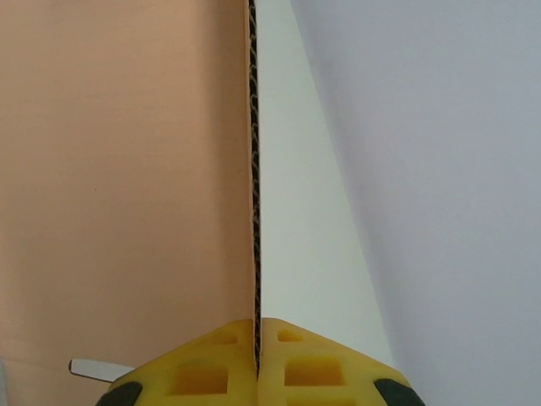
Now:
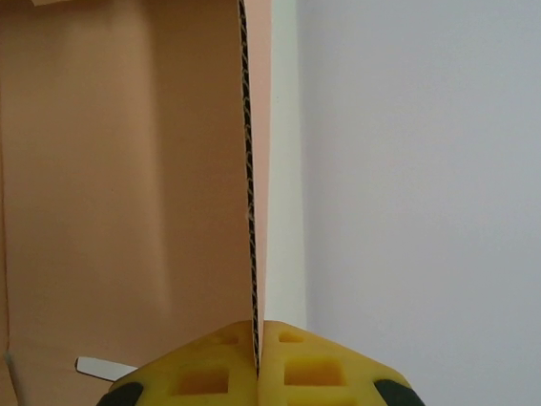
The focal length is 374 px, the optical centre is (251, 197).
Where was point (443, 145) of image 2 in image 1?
[497, 171]
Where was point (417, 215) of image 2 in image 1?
[492, 250]
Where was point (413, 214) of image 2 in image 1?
[487, 250]
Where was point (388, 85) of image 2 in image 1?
[421, 126]
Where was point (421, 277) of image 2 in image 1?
[519, 321]
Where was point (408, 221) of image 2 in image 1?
[484, 258]
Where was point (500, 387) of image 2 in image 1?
out of view
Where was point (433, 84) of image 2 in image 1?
[467, 114]
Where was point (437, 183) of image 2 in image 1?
[504, 212]
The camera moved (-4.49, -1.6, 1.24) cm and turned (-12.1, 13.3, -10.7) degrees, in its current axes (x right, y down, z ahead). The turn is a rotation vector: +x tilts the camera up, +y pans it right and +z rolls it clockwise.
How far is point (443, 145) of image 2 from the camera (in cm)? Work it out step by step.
Match in image 1: (497, 171)
Lens distortion: small
Corrected for the turn = (497, 171) rotated by (12.1, -13.3, 10.7) degrees = (399, 132)
Shift in x = 399 - 443 = -44 px
Pixels from centre = 399 - 251 = 148 px
Depth = (focal length × move right - pixels from centre × move ahead) / shift = (374 × (-4.49) - 148 × 1.24) / (-44) = (-1679.26 - 183.52) / (-44) = -1862.78 / (-44) = 42.3 cm
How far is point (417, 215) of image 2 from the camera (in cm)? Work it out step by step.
Match in image 1: (492, 250)
Lens distortion: small
Corrected for the turn = (492, 250) rotated by (12.1, -13.3, 10.7) degrees = (376, 200)
Shift in x = 376 - 417 = -41 px
Pixels from centre = 376 - 251 = 125 px
Depth = (focal length × move right - pixels from centre × move ahead) / shift = (374 × (-4.49) - 125 × 1.24) / (-41) = (-1679.26 - 155) / (-41) = -1834.26 / (-41) = 44.7 cm
